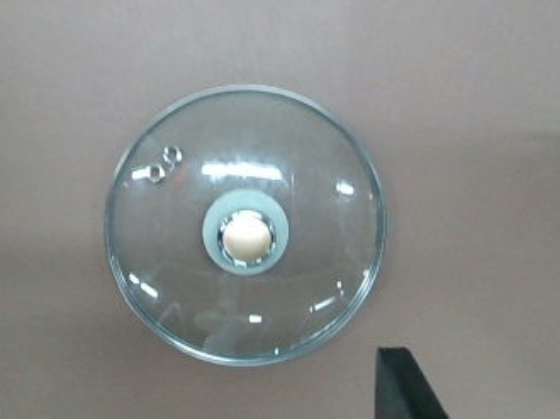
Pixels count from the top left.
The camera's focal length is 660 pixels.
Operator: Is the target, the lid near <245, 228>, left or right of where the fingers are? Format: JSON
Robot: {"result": "right"}
